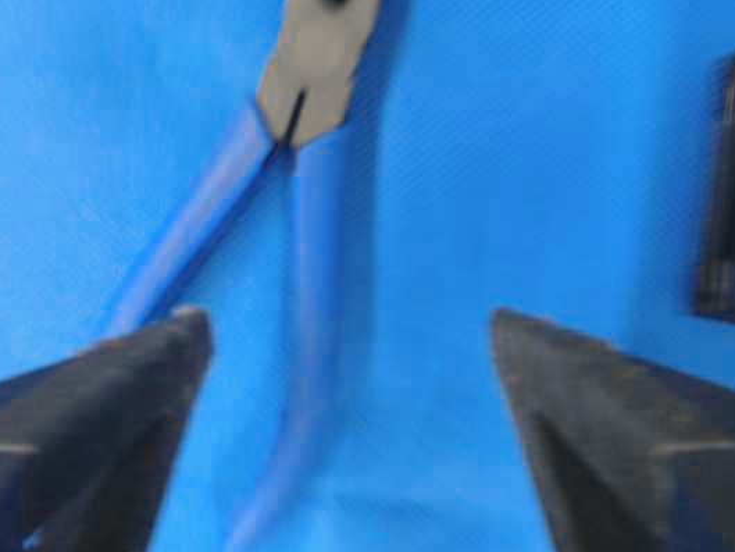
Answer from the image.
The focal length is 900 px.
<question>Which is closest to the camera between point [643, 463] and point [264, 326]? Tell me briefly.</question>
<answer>Going with point [643, 463].</answer>
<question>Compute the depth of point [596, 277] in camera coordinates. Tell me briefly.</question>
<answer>Point [596, 277] sits about 18.8 cm away.</answer>
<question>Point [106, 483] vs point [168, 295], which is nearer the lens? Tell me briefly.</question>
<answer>Point [106, 483] is closer to the camera.</answer>
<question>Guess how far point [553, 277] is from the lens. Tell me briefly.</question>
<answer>Estimated at 18.9 cm.</answer>
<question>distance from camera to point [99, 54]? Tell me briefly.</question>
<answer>The depth is 18.5 cm.</answer>
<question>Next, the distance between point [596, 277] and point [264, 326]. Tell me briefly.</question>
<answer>That's roughly 7.0 cm.</answer>
